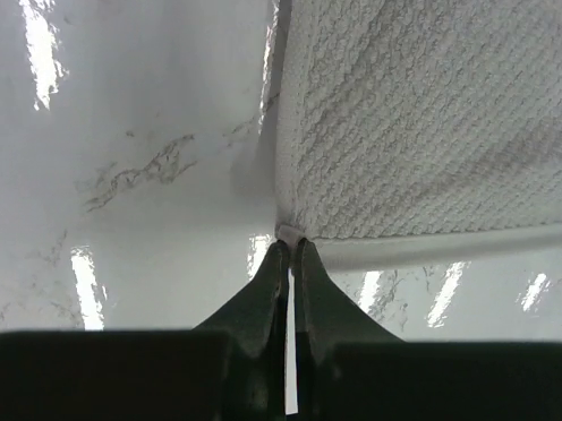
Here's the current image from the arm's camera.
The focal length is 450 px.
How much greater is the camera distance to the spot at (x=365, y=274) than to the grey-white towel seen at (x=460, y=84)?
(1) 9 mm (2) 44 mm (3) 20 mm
2
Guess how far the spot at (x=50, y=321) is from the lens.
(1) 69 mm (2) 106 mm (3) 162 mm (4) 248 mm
3
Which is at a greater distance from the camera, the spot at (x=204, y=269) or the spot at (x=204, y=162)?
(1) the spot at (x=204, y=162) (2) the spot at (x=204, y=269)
2
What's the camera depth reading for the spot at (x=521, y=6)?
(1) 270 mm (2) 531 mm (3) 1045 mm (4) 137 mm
4
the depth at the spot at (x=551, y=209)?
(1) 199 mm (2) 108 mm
1
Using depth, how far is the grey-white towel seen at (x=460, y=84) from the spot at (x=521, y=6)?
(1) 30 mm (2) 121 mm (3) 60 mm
1
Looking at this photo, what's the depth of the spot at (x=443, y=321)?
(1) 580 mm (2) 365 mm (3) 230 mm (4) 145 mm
3
